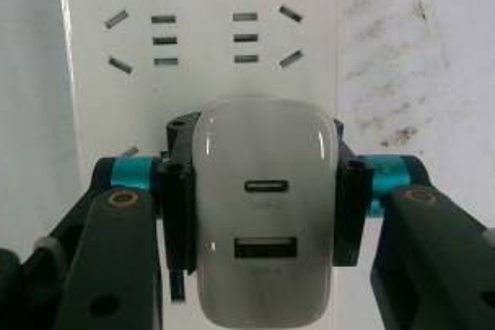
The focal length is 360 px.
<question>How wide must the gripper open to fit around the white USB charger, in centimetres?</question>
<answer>Somewhere near 3.3 centimetres.</answer>
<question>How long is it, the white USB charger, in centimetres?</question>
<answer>It comes to about 5.7 centimetres.</answer>
